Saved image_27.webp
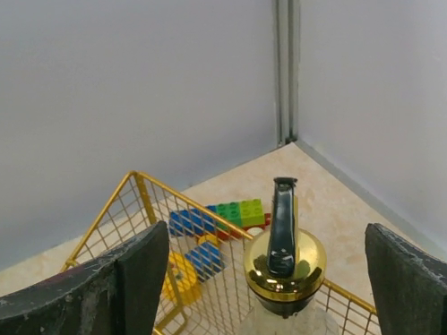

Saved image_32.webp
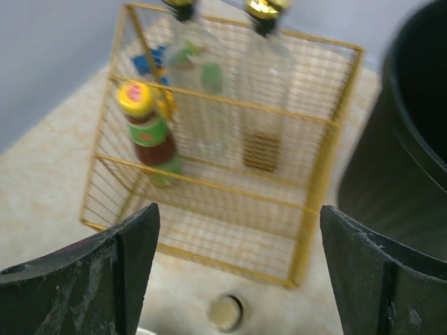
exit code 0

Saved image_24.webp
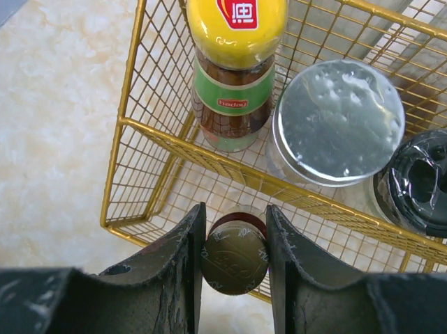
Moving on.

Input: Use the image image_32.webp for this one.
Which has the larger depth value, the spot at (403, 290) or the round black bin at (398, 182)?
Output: The round black bin at (398, 182) is further away.
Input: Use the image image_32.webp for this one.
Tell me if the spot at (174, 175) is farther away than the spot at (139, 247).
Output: Yes
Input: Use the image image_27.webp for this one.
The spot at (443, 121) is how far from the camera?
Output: The depth is 436 millimeters.
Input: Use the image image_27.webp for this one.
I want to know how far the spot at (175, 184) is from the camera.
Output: It's 701 millimeters away.
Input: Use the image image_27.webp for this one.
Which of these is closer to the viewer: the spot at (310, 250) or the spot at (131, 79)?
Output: That would be the spot at (310, 250).
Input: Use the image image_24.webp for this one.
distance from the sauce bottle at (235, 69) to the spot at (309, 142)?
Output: About 46 millimeters apart.
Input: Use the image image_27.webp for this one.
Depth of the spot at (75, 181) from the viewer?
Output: Depth: 609 millimeters.
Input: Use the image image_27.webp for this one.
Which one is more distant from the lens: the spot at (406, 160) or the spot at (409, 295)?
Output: The spot at (406, 160) lies farther out.
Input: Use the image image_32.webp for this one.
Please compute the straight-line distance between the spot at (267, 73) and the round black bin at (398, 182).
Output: About 152 millimeters apart.
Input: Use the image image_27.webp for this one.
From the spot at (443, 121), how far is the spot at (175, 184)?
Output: I get 443 millimeters.
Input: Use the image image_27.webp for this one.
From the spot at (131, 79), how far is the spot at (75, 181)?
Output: roughly 176 millimeters
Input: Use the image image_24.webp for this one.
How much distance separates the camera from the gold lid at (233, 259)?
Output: 118 millimeters.
